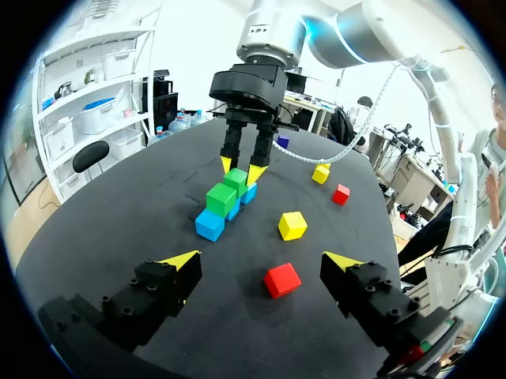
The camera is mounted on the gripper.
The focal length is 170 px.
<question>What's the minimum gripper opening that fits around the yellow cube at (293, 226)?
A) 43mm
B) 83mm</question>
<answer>A</answer>
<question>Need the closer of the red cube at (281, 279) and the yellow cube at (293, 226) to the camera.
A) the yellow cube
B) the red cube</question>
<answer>B</answer>
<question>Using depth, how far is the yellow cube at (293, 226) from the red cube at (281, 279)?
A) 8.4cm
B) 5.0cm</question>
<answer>A</answer>
